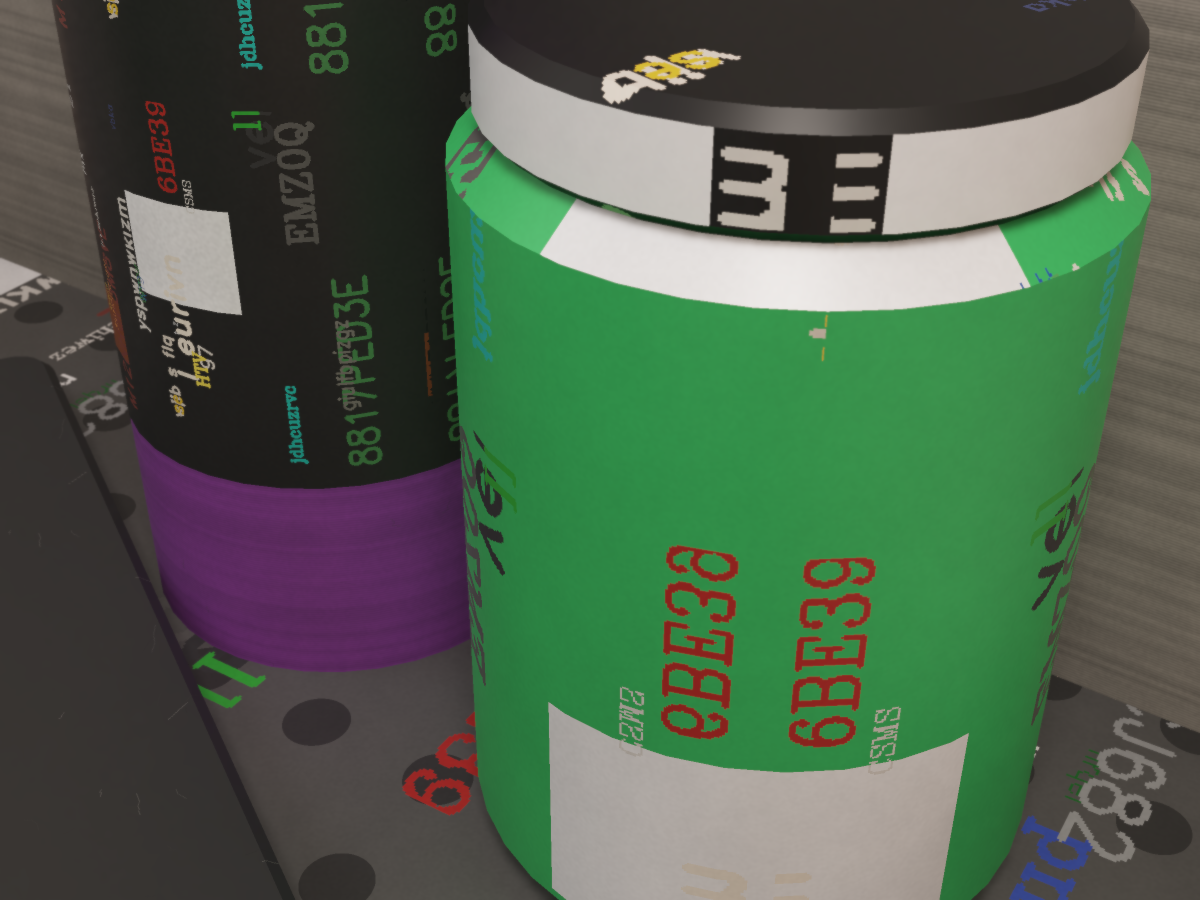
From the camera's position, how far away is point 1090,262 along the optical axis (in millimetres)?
176

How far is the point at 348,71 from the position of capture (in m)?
0.23

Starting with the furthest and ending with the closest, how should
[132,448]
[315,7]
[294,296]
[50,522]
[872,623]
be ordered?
[132,448], [50,522], [294,296], [315,7], [872,623]

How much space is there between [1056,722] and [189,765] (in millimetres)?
146

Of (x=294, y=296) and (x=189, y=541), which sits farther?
(x=189, y=541)

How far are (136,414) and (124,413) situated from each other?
0.09m

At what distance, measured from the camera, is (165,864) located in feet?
0.76

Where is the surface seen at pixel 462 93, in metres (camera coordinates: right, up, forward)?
(-0.021, 0.053, 0.238)

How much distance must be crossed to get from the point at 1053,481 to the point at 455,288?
7.8 cm

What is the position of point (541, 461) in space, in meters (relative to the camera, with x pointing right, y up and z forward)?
(-0.007, -0.001, 0.193)

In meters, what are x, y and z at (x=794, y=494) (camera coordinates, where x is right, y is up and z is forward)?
(0.022, -0.005, 0.179)

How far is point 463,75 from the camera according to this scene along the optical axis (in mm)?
237

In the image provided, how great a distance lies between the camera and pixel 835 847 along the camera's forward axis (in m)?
0.21

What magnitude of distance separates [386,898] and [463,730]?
0.124 ft

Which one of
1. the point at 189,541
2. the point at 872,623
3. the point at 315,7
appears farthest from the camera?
the point at 189,541

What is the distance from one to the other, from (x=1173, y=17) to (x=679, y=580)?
0.11m

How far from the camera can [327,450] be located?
25.9cm

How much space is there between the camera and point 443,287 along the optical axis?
25.2 cm

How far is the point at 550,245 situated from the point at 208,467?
0.11 meters

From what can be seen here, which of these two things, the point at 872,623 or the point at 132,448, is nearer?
the point at 872,623

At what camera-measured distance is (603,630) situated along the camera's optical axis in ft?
0.65

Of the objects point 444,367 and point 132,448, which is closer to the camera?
point 444,367

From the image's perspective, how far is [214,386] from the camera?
25.5 cm
